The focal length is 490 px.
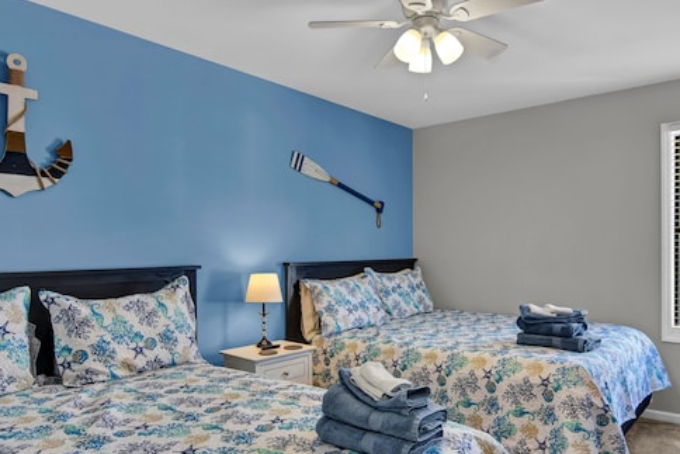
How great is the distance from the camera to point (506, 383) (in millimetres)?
2605

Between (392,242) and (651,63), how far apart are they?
2.59 m

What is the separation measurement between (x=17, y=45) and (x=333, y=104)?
7.38 feet

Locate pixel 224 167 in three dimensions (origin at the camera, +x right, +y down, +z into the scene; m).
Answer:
(-0.78, -0.40, 3.41)

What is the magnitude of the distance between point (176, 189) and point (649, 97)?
3.48 meters

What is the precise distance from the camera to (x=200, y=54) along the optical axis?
324 centimetres

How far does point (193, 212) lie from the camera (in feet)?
10.6

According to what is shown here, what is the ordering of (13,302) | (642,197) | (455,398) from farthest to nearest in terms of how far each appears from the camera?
(642,197), (455,398), (13,302)

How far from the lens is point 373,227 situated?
15.0 feet

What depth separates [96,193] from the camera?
2.80 metres

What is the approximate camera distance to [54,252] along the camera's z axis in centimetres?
263

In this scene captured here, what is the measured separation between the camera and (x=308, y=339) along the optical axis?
3.63 m

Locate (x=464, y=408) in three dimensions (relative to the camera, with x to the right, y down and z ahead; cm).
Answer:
(72, 104, 274)

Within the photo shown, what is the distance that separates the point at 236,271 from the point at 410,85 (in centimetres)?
189

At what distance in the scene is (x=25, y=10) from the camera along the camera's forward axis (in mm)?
2599

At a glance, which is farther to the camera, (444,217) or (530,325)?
(444,217)

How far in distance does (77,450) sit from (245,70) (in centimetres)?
264

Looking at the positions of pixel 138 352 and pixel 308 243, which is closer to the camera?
pixel 138 352

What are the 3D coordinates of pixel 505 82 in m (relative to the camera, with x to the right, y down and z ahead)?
(1.24, -1.08, 3.60)

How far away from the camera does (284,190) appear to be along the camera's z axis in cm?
378

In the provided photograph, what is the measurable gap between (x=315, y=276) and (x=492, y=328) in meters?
1.43

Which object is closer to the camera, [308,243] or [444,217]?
[308,243]

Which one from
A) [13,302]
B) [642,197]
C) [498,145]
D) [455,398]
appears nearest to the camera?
[13,302]
